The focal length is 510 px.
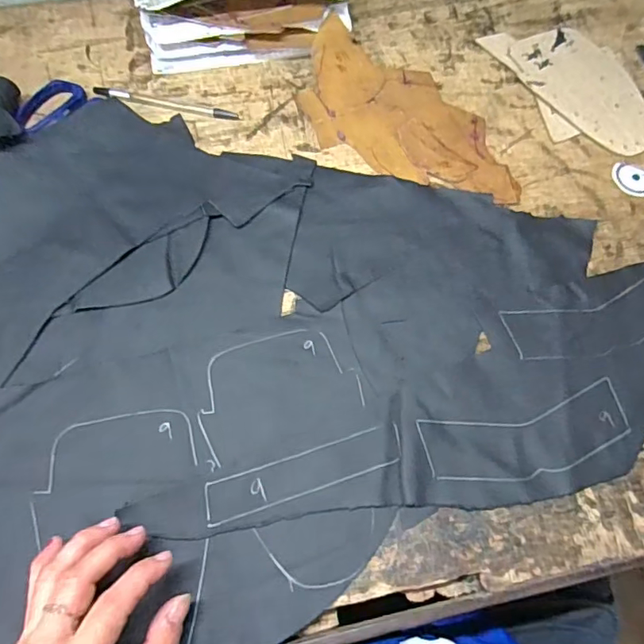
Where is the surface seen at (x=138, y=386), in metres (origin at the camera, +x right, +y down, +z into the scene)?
(-0.130, 0.046, 0.366)

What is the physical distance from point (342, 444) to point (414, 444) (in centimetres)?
4.9

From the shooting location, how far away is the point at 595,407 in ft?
1.206

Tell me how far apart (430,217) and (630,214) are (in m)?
0.174

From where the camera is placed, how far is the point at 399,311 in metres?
0.394

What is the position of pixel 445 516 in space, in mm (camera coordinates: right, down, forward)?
(81, 128, 338)

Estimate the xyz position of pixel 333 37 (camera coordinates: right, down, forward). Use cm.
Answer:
(1.1, -27.0, 48.9)

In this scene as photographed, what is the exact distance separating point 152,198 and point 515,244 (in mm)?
301

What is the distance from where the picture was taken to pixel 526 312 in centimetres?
39.7

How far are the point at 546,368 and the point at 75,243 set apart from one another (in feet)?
1.206

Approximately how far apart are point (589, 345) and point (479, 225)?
0.127 m

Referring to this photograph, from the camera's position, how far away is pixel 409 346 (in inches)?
15.08

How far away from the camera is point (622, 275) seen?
0.414 metres

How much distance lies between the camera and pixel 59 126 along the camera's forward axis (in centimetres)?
44.7

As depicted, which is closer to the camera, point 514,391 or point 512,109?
point 514,391

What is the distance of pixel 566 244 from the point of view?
424 mm

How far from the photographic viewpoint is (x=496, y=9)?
1.773 feet

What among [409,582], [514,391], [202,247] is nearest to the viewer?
[409,582]

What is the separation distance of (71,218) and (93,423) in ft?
0.541

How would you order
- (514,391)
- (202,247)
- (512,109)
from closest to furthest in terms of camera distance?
1. (514,391)
2. (202,247)
3. (512,109)

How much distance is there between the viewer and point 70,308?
385 millimetres

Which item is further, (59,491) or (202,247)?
(202,247)
